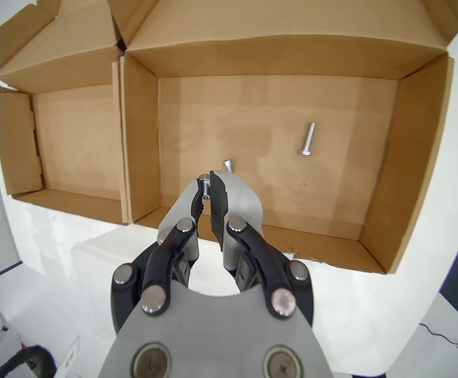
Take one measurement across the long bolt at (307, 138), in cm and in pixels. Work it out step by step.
True size ~ 4.1 cm
Opposite edges: (303, 155), (311, 122)
Size in pixels = sqrt((311 - 303)**2 + (155 - 122)**2) = 34 px
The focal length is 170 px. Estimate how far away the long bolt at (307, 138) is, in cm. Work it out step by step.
Depth = focal length * true size / size in pixels = 170 * 4.1 / 34 = 20.5 cm
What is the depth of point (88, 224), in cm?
36.1
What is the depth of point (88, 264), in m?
0.268
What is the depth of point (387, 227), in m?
0.173
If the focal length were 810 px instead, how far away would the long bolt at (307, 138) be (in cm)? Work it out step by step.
Depth = focal length * true size / size in pixels = 810 * 4.1 / 34 = 97.7 cm
